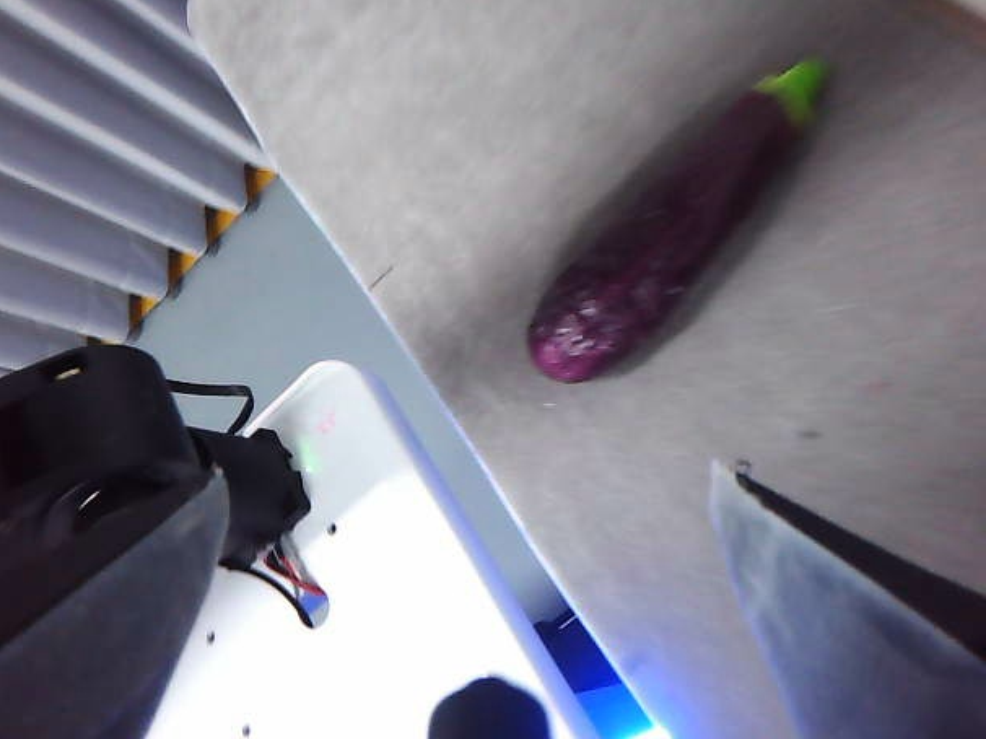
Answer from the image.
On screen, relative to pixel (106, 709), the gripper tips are higher.
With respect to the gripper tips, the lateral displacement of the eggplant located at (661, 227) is 7.3 centimeters right.
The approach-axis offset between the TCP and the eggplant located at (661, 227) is 17.2 centimeters.
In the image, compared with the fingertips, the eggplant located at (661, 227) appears higher.
